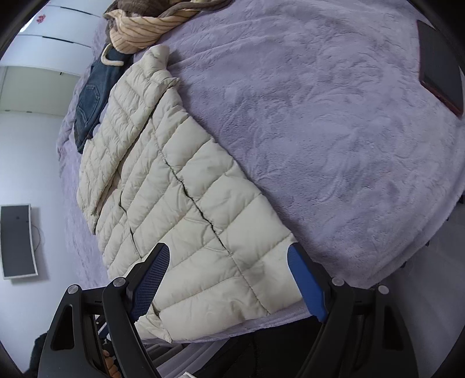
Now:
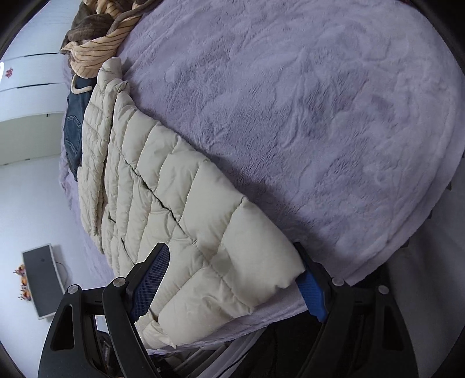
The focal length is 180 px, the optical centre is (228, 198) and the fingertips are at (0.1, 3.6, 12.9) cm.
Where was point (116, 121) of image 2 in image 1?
[164, 118]
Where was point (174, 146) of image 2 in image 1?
[229, 169]
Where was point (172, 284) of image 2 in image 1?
[197, 287]
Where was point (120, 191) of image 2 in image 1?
[146, 186]
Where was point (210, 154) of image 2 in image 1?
[257, 185]
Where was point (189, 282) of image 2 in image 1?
[217, 287]
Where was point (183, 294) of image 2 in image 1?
[207, 296]
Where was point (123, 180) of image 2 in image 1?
[156, 178]
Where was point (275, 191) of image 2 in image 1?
[303, 229]
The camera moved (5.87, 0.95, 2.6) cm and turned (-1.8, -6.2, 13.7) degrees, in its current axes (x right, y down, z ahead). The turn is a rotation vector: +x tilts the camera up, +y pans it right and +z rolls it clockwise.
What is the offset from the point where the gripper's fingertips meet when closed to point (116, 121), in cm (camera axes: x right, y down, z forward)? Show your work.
In image 1: (164, 118)
Lens distortion: too large to triangulate
Depth ~ 18.3 cm
Right of the camera ~ -14.4 cm
Down from the camera ~ -10.0 cm
Offset = (right, down, depth) - fingertips = (-14.4, -10.0, 18.3) - (0.1, 3.6, 12.9) = (-14.5, -13.6, 5.4) cm
Would the fingertips close on that exact spot? no
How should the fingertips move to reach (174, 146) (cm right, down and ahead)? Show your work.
In image 1: (229, 169)
Lens distortion: small
Without the rotation = (229, 169) rotated by (1.8, 6.2, -13.7) degrees = (241, 161)
Shift in x = 241 - 174 = 67 px
Pixels from centre = 241 - 228 = 13 px
Depth = (focal length * move right - pixels from centre * move ahead) / shift = (180 * 5.87 - 13 * 2.6) / 67 = (1056.6 - 33.8) / 67 = 1022.8 / 67 = 15.3 cm
Right of the camera ~ -4.9 cm
Down from the camera ~ -4.7 cm
Offset = (right, down, depth) - fingertips = (-4.9, -4.7, 15.3) - (0.1, 3.6, 12.9) = (-5.0, -8.3, 2.4) cm
Would the fingertips close on that exact spot? no
